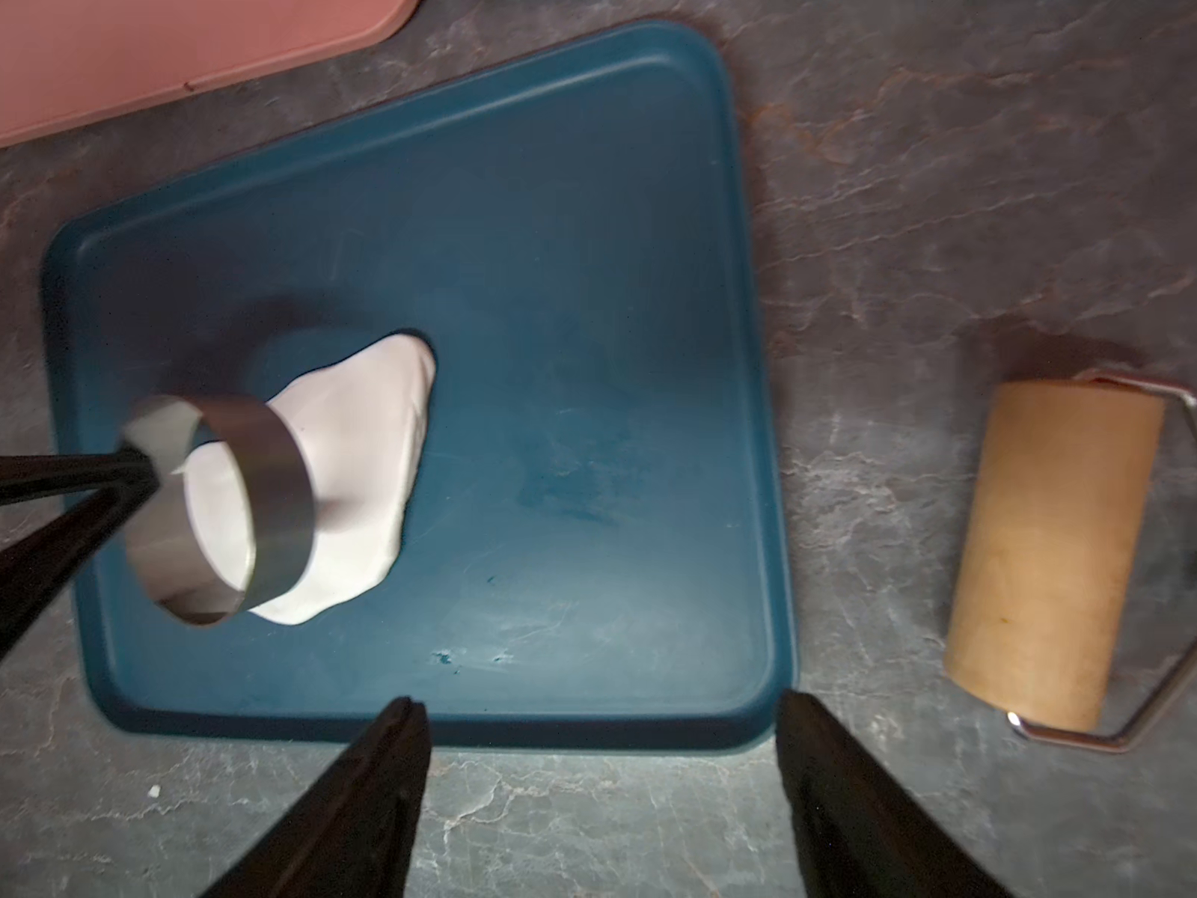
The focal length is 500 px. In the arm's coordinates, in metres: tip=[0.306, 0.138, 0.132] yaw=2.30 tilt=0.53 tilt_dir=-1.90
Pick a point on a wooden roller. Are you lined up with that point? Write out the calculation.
Wooden roller: at (1050, 544)
Spot straight below the gripper: (675, 570)
Error right in the image ≈ 0.113 m
Error up in the image ≈ 0.023 m
Image right, in the arm's axes = (cos(yaw), sin(yaw)) = (cos(2.30), sin(2.30)) = (-0.666, 0.746)
Image up, in the arm's axes = (-sin(yaw), cos(yaw)) = (-0.746, -0.666)
Move = error right × image right + error up × image up = 0.113 × (-0.666, 0.746) + 0.023 × (-0.746, -0.666) = (-0.092, 0.069) m
Target = tip + move = (0.306, 0.138) + (-0.092, 0.069) = (0.214, 0.207) m
Length of the move = √((-0.092)² + 0.069²) = 0.115 m
Lined up (within 0.02 m)? 0.115 ≥ 0.02, so no
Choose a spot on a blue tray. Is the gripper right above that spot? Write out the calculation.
Blue tray: at (586, 312)
Spot straight below the gripper: (675, 570)
Error right in the image ≈ -0.038 m
Error up in the image ≈ 0.100 m
Image right, in the arm's axes = (cos(yaw), sin(yaw)) = (cos(2.30), sin(2.30)) = (-0.666, 0.746)
Image up, in the arm's axes = (-sin(yaw), cos(yaw)) = (-0.746, -0.666)
Move = error right × image right + error up × image up = -0.038 × (-0.666, 0.746) + 0.100 × (-0.746, -0.666) = (-0.049, -0.095) m
Target = tip + move = (0.306, 0.138) + (-0.049, -0.095) = (0.257, 0.043) m
Length of the move = √((-0.049)² + (-0.095)²) = 0.107 m
Lined up (within 0.02 m)? 0.107 ≥ 0.02, so no
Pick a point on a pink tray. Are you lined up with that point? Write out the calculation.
Pink tray: at (119, 54)
Spot straight below the gripper: (675, 570)
Error right in the image ≈ -0.308 m
Error up in the image ≈ 0.245 m
Image right, in the arm's axes = (cos(yaw), sin(yaw)) = (cos(2.30), sin(2.30)) = (-0.666, 0.746)
Image up, in the arm's axes = (-sin(yaw), cos(yaw)) = (-0.746, -0.666)
Move = error right × image right + error up × image up = -0.308 × (-0.666, 0.746) + 0.245 × (-0.746, -0.666) = (0.022, -0.393) m
Target = tip + move = (0.306, 0.138) + (0.022, -0.393) = (0.328, -0.255) m
Length of the move = √(0.022² + (-0.393)²) = 0.394 m
Lined up (within 0.02 m)? 0.394 ≥ 0.02, so no
